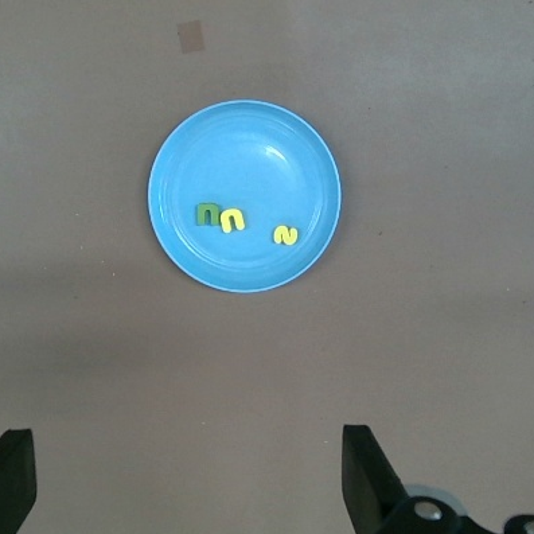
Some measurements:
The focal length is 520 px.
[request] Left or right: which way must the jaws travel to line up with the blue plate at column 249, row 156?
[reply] From what I can see, right.
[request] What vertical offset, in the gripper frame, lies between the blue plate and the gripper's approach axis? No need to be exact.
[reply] It's 0.12 m up.
